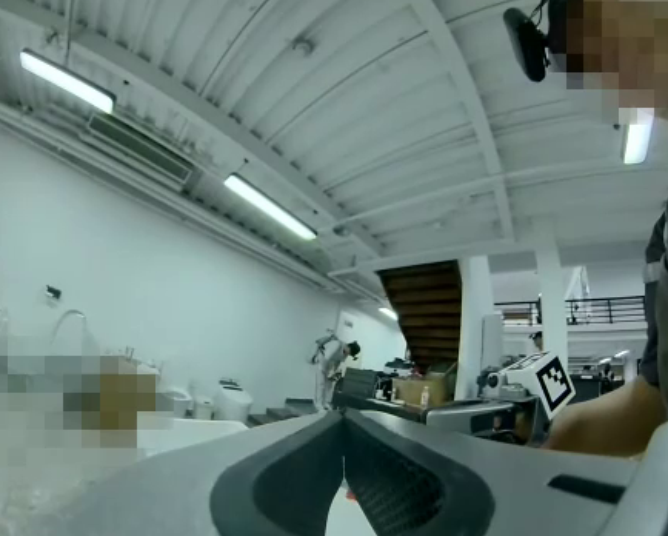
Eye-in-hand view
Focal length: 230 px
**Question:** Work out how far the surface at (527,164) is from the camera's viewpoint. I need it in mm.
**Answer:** The camera is 1536 millimetres from the surface at (527,164).

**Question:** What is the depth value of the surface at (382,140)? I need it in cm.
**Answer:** Roughly 177.5 centimetres from the viewpoint.

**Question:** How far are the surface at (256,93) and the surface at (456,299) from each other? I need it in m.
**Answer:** I'd say 3.410 metres.

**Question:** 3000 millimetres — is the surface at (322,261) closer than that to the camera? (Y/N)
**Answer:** N

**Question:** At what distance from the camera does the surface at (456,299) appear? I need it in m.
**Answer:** Somewhere near 3.173 metres.

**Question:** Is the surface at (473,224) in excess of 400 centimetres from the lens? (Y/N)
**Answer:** N

